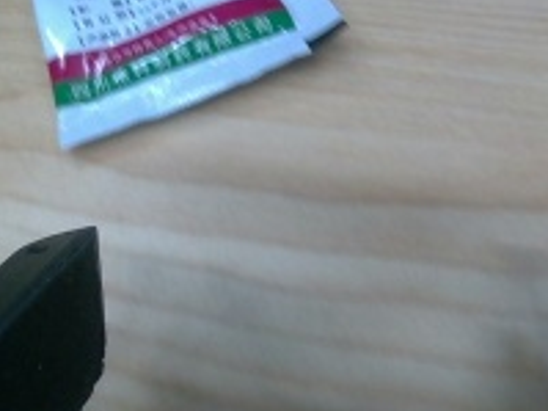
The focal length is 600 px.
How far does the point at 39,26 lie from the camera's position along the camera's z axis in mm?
151

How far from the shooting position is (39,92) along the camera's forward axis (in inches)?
5.92

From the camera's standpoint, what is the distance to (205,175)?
0.134 metres

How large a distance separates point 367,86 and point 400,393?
71 mm

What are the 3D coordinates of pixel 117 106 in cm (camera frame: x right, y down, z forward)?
(-3.6, -2.3, 14.0)

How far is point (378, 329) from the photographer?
0.114 m

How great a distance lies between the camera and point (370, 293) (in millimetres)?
117

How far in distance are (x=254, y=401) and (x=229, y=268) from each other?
2.7 centimetres

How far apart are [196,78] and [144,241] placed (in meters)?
0.041

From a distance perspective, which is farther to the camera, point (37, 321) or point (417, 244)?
point (417, 244)

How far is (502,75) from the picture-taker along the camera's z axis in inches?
5.52

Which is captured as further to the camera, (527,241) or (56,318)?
(527,241)

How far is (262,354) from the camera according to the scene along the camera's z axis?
0.371 ft

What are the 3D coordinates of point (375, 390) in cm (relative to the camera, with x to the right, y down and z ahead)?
(1.9, 3.4, 10.8)

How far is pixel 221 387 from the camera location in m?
0.111

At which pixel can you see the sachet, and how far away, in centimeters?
[163, 23], 14.7 centimeters

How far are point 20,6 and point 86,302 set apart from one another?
114 millimetres

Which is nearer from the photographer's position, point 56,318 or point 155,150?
point 56,318
